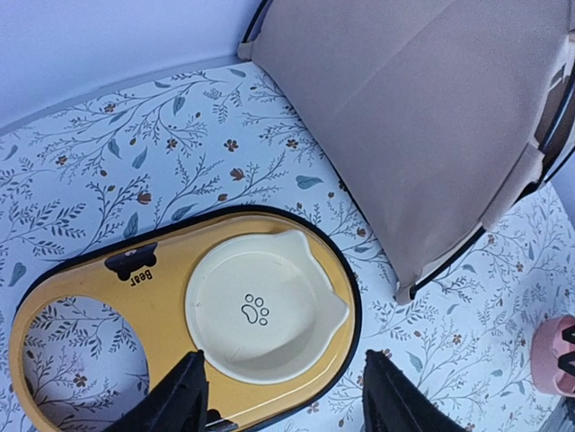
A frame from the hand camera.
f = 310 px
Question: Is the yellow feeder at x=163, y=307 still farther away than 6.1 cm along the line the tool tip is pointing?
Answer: Yes

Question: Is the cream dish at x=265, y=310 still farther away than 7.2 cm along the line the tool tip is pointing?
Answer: Yes

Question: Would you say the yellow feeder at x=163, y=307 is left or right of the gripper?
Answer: Left

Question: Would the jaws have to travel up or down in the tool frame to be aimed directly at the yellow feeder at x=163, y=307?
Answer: Down

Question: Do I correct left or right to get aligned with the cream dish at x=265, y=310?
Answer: Left

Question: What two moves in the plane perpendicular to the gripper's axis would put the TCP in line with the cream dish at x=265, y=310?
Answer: 1.8 cm to the left and 10.8 cm down

